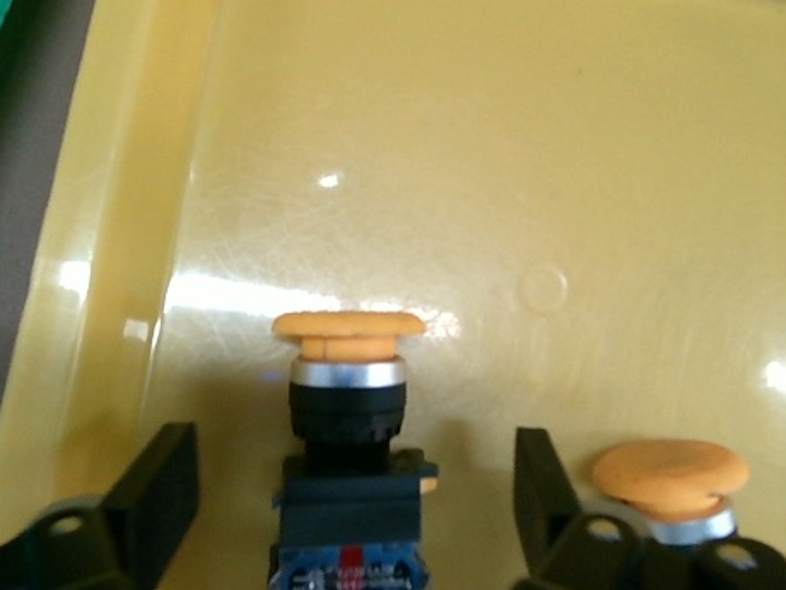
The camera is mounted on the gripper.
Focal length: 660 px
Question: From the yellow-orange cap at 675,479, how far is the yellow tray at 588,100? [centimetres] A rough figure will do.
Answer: 12 centimetres

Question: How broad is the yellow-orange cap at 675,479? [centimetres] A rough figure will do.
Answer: 4 centimetres

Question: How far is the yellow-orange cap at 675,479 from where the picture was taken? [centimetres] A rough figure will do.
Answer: 17 centimetres

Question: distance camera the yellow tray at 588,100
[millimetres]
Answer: 215 millimetres

